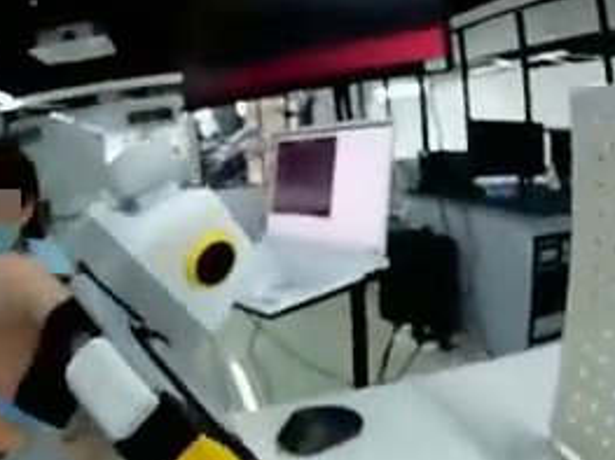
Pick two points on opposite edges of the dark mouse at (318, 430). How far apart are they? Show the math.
Physical size ≈ 9.1 cm
Edges: (279, 430), (358, 430)
Apparent size = 358 − 279 = 79 px
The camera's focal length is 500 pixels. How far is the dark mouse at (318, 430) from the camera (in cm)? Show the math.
Distance from the camera = focal length × physical size / apparent size = 500 × 9.1 / 79 = 57.6 cm
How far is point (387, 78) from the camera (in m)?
0.666
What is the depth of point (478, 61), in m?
4.603
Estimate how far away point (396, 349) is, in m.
2.748
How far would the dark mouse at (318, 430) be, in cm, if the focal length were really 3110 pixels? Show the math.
Distance from the camera = focal length × physical size / apparent size = 3110 × 9.1 / 79 = 358.2 cm
